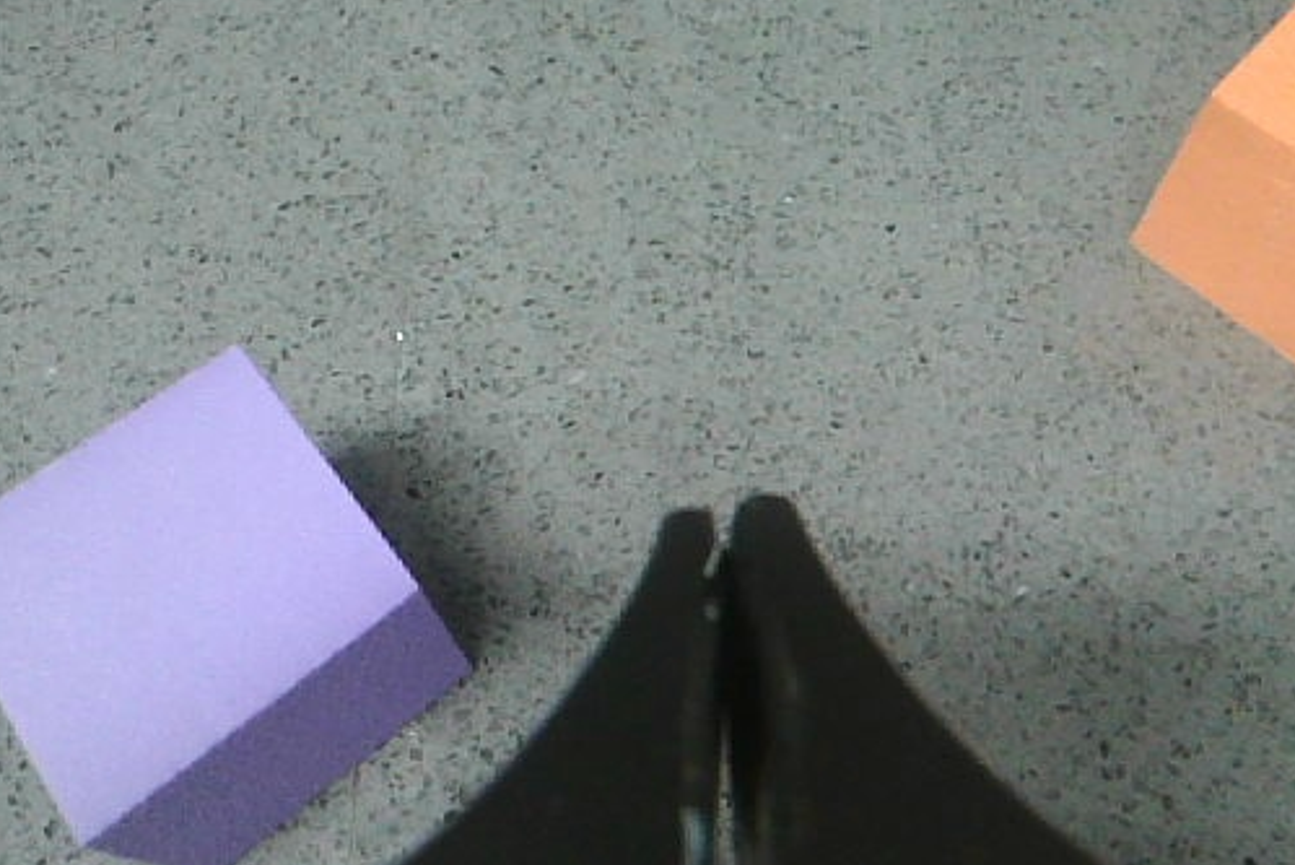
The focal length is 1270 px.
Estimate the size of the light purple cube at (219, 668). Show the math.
Physical size ≈ 8.0 cm
Edges: (78, 450), (305, 801)
Size in the image = √((305 − 78)² + (801 − 450)²) = 418 px
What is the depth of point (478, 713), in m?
0.262
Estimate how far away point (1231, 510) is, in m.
0.288
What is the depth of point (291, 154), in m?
0.328
